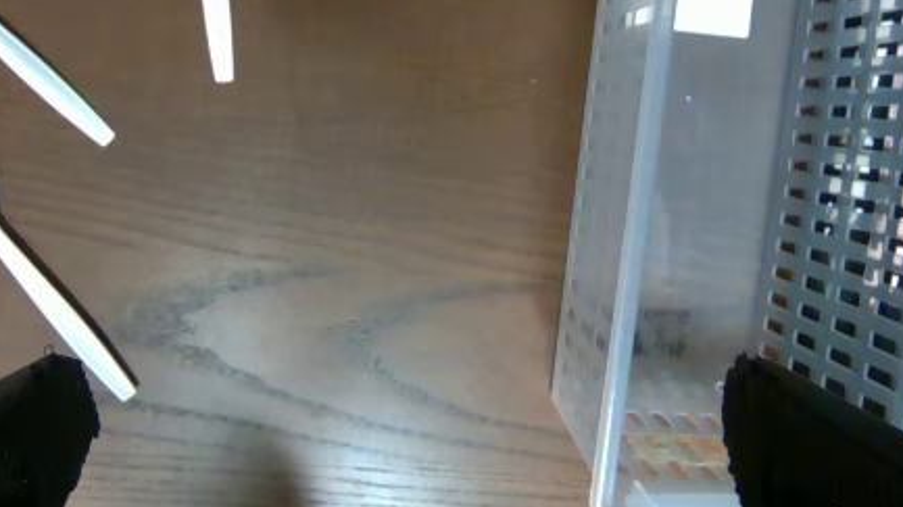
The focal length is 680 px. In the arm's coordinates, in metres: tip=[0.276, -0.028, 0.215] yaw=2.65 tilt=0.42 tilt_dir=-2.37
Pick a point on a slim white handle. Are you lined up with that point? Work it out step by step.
Slim white handle: pixel (11, 51)
Going straight down, the gripper lands at: (332, 201)
Offset right in the picture: about -0.141 m
Offset up in the picture: about 0.067 m
Picture right, in the arm's axes = (cos(yaw), sin(yaw)) = (cos(2.65), sin(2.65)) = (-0.882, 0.472)
Picture up, in the arm's axes = (-sin(yaw), cos(yaw)) = (-0.472, -0.882)
Move = offset right * picture right + offset up * picture up = -0.141 * (-0.882, 0.472) + 0.067 * (-0.472, -0.882) = (0.093, -0.126) m
Target = tip + move = (0.276, -0.028) + (0.093, -0.126) = (0.369, -0.154) m
Length of the move = sqrt(0.093^2 + (-0.126)^2) = 0.157 m
Lined up (within 0.02 m)? 0.157 >= 0.02, so no
